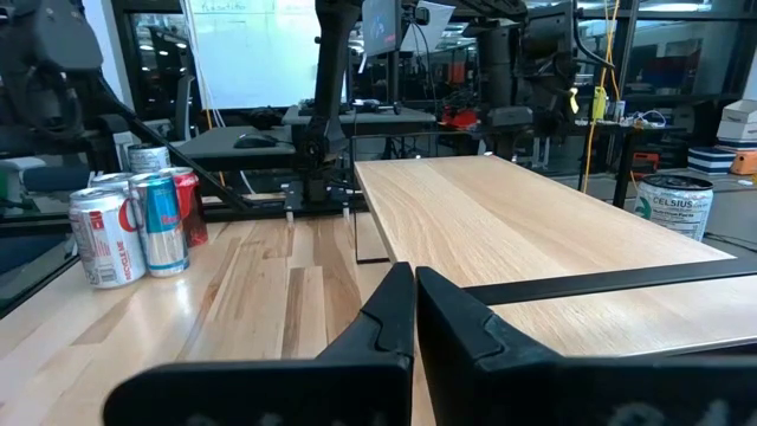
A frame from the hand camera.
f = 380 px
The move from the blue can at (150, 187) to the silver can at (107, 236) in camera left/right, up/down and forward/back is 0.035 m to the left, 0.061 m down and 0.031 m back.
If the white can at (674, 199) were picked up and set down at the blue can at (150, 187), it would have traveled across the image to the left.
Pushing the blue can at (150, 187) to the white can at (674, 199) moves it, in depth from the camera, closer
